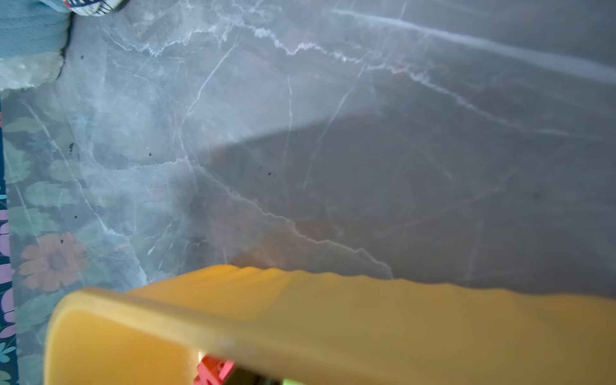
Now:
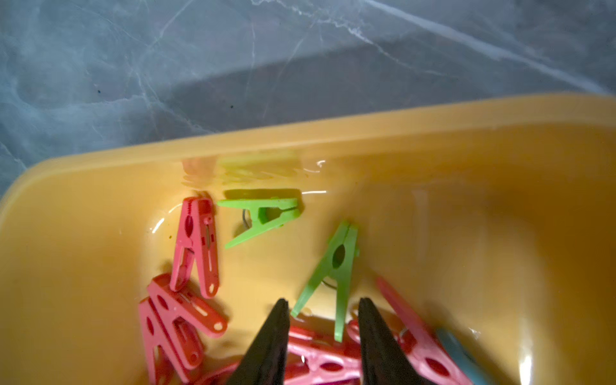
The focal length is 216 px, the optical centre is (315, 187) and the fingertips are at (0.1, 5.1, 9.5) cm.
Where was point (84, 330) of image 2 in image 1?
out of view
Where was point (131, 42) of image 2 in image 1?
[174, 105]
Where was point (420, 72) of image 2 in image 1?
[528, 130]
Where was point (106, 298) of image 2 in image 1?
out of view
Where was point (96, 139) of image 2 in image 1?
[150, 201]
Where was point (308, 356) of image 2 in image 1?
out of view
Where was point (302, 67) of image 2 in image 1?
[349, 127]
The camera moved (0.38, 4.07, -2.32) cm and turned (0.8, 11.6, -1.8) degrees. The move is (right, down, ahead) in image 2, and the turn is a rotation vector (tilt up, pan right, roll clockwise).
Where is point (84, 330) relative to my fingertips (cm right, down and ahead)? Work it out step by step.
In image 1: out of view, so can't triangulate
Depth ≈ 11.1 cm
Right of the camera ≈ -11.9 cm
Down from the camera ≈ 6.8 cm
From the fingertips = (right, down, depth) - fingertips = (-11.9, 6.8, 11.1) - (0.1, 5.1, 9.5) = (-12.0, 1.7, 1.6) cm
Between the fingers? no
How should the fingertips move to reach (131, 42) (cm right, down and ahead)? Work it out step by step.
In image 1: (174, 105)
Lens distortion: small, but non-square pixels can throw off triangulation
Depth ≈ 15.5 cm
Right of the camera ≈ -13.3 cm
Down from the camera ≈ -9.8 cm
From the fingertips = (right, down, depth) - fingertips = (-13.3, -9.8, 15.5) - (0.1, 5.1, 9.5) = (-13.4, -14.9, 6.0) cm
Between the fingers? no
